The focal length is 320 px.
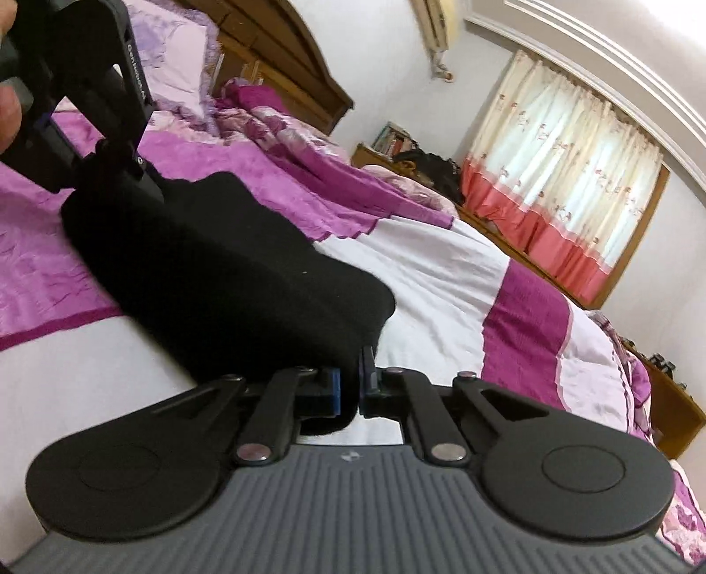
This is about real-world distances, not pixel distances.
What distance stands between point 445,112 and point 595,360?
2.62 metres

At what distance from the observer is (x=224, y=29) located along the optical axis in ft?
3.15

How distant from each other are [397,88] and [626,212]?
2.22 metres

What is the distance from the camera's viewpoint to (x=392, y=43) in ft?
6.30

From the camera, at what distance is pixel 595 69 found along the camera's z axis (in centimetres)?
182.5

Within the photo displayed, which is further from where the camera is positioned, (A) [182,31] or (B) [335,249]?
(A) [182,31]

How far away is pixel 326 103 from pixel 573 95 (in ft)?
7.38

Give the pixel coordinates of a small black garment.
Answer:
(212, 274)

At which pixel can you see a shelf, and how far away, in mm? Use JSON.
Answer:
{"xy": [397, 150], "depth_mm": 2622}

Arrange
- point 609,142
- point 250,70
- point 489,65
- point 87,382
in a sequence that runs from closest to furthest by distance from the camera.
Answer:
point 87,382 < point 250,70 < point 609,142 < point 489,65

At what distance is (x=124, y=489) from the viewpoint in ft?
0.12

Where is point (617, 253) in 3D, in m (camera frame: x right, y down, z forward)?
(2.226, -0.197, 2.100)

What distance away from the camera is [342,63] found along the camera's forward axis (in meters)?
1.72

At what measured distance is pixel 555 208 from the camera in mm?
2268

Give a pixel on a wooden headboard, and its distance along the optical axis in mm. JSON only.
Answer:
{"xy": [287, 75], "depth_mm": 1406}

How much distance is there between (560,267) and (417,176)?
4.485ft

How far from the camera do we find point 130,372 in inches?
4.65

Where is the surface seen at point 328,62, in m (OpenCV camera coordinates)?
(-0.133, -1.242, 1.619)

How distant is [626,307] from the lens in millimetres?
2123

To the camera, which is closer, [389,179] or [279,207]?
[279,207]
